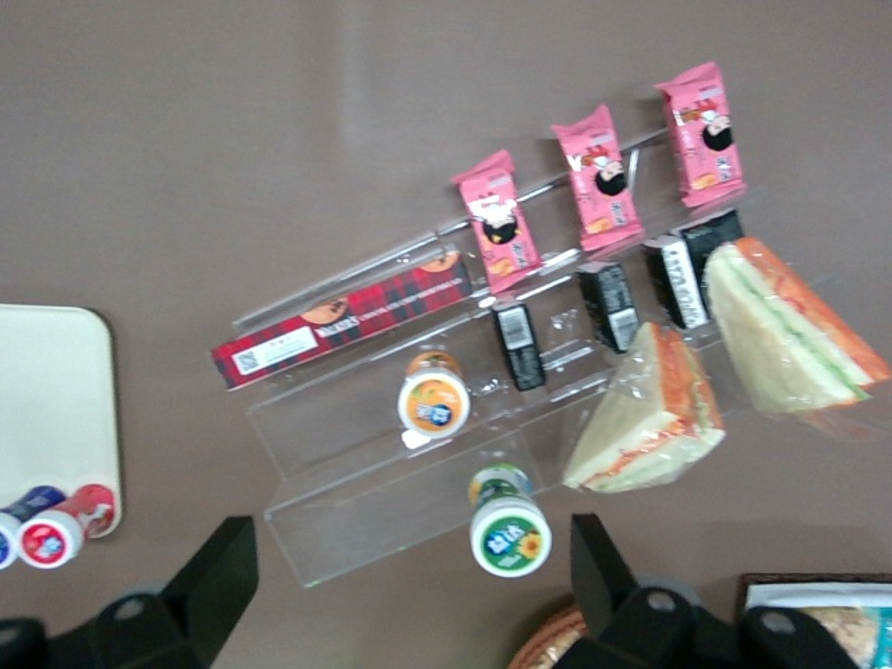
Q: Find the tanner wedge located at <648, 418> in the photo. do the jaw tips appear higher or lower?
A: In the photo, the jaw tips appear lower than the tanner wedge located at <648, 418>.
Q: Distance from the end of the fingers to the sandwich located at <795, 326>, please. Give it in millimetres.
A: It measures 333 millimetres.
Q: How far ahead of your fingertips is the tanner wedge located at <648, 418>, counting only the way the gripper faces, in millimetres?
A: The tanner wedge located at <648, 418>: 191 millimetres.
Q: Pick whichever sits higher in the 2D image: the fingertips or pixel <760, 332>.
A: In the 2D image, pixel <760, 332> appears higher than the fingertips.
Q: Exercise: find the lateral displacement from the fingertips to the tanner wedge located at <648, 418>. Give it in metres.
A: It comes to 0.14 metres to the right.
